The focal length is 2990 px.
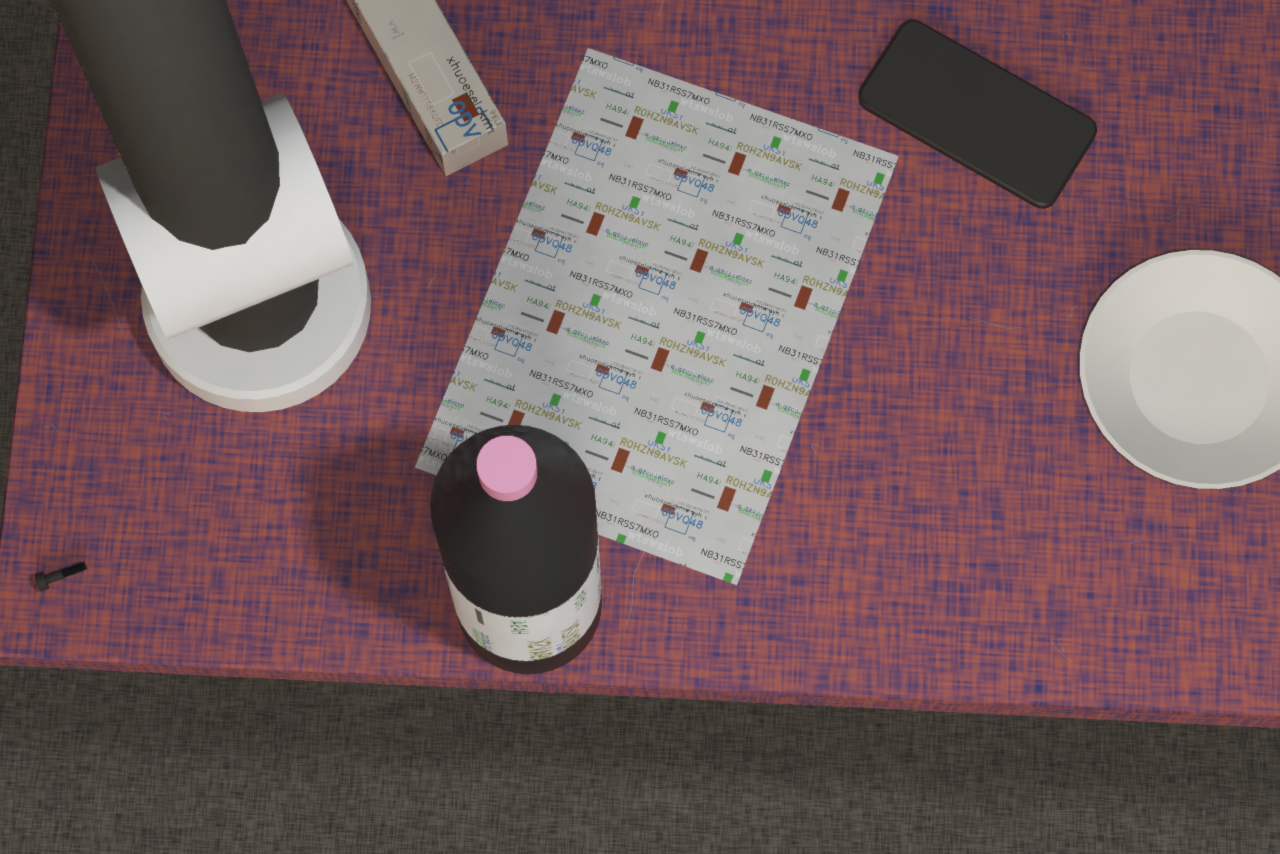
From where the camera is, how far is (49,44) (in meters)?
2.723

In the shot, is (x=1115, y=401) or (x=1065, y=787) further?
(x=1065, y=787)

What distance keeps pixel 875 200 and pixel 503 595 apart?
0.428 meters

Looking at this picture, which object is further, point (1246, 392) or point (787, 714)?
point (787, 714)

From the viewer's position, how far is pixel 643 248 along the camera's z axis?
1.870m

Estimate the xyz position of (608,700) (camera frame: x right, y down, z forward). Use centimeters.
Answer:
(-2.7, 23.3, 255.1)

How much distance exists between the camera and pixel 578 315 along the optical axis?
185.7cm

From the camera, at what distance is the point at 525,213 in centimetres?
187.6

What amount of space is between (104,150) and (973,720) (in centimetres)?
100.0

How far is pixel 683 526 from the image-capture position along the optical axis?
181.9 centimetres

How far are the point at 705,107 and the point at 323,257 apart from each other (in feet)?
1.064

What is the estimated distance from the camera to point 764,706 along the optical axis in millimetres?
2549

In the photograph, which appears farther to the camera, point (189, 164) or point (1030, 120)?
point (1030, 120)

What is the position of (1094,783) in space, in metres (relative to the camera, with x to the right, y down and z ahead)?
(0.385, 0.302, 2.530)

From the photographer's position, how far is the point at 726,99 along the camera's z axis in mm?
1898

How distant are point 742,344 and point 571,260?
0.120 meters

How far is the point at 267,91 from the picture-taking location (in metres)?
1.900
